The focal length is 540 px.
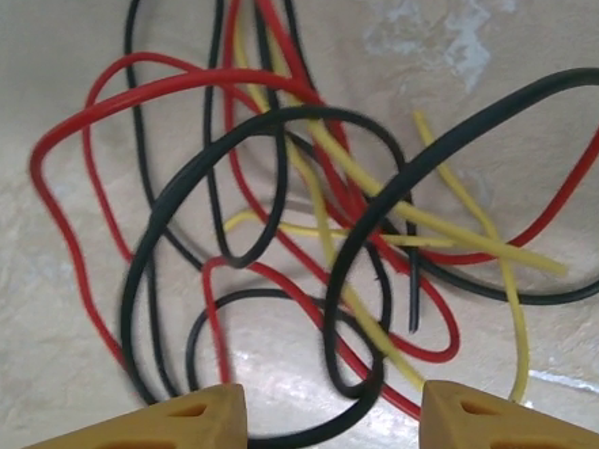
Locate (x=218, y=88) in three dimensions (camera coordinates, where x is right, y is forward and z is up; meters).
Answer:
(-0.030, 0.198, 0.050)

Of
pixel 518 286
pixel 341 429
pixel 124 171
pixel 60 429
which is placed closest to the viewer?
pixel 518 286

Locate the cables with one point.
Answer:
[334,205]

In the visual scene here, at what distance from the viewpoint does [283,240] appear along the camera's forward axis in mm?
190

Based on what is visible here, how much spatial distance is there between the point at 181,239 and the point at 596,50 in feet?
0.509

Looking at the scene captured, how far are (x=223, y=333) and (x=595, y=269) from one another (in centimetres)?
13.0

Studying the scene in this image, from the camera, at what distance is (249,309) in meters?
0.200

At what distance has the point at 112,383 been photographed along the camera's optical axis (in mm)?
226

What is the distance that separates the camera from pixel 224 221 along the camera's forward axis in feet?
0.658

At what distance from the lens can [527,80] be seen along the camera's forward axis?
15.8cm

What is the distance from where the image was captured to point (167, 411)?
8.2 cm

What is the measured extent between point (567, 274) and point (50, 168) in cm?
20.2

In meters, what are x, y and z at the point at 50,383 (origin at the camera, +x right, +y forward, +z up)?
(-0.108, 0.239, -0.069)

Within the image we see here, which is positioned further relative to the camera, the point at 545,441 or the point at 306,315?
the point at 306,315

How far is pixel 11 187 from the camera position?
23.8 cm

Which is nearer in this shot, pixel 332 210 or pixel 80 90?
pixel 332 210

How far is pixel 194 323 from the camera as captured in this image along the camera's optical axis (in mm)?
208

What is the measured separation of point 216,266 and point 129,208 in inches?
1.74
